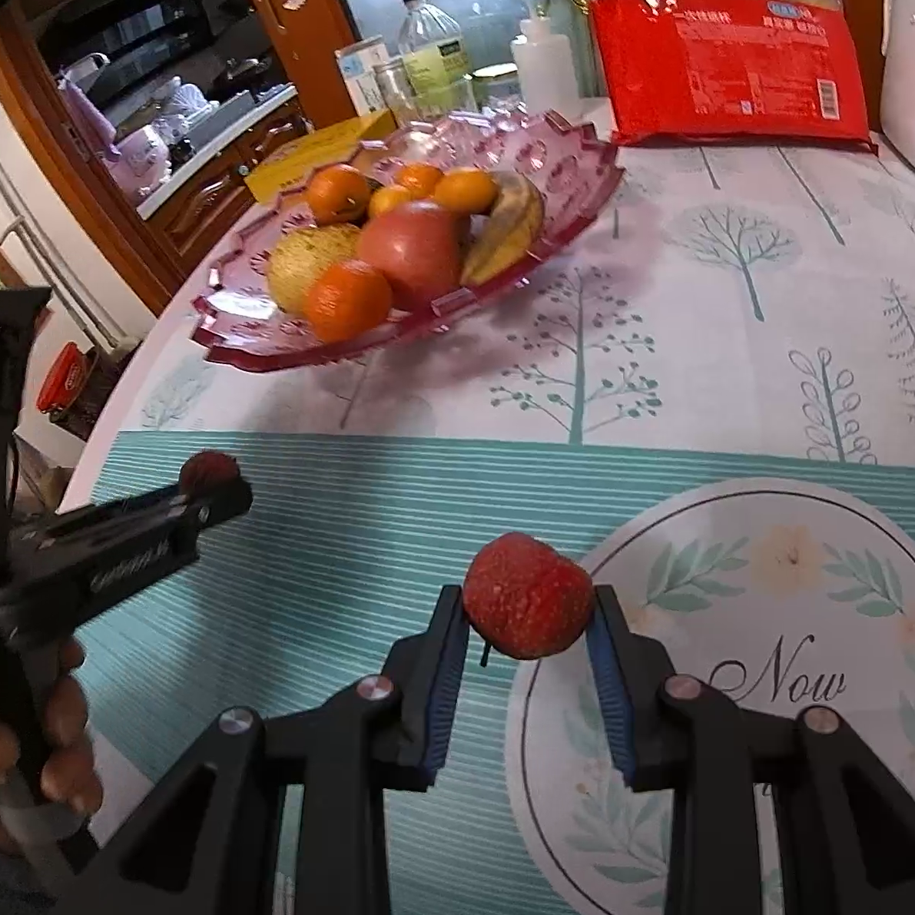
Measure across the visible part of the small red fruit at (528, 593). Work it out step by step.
Real size ≈ 2.7 cm
Edge pixels: (494, 646), (556, 551)
Size in the image = √((556 - 494)² + (646 - 551)²) = 113 px
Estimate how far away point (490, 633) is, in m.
0.104
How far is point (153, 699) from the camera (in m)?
0.186
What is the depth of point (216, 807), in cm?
4.1
